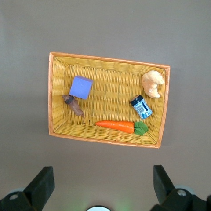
[INFO] 3D distance between the spot at x=154, y=45 and the spot at x=58, y=23 (cm): 34.9
[INFO] estimated depth of the spot at x=76, y=80 (cm): 56.3
[INFO] the yellow tray @ x=57, y=96 range from camera (cm): 60.3
[INFO] Euclidean distance the yellow tray @ x=57, y=96 to the spot at x=122, y=31 (cm): 32.3
[INFO] the spot at x=58, y=23 camera depth (cm): 60.4
[INFO] lens-to-spot at x=154, y=45 distance (cm): 59.0
[INFO] the spot at x=114, y=78 camera distance (cm): 61.2
